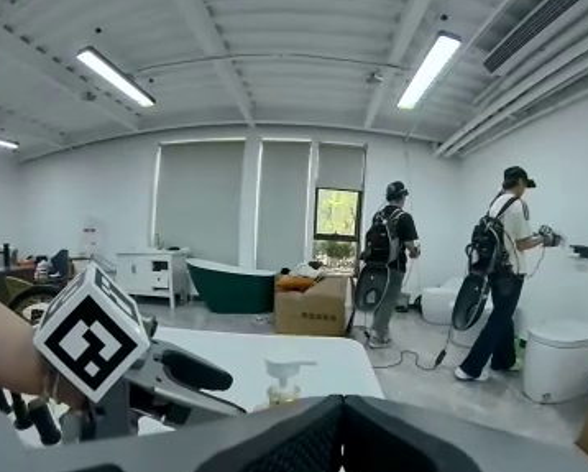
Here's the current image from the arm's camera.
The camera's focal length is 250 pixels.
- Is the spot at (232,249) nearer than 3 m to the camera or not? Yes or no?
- no
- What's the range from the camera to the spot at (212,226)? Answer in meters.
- The camera is 3.778 m from the spot at (212,226).
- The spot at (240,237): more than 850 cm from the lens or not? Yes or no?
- no
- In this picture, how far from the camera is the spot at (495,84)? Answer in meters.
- About 1.823 m from the camera.
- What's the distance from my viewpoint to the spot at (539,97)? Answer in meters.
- 1.549 m, roughly.
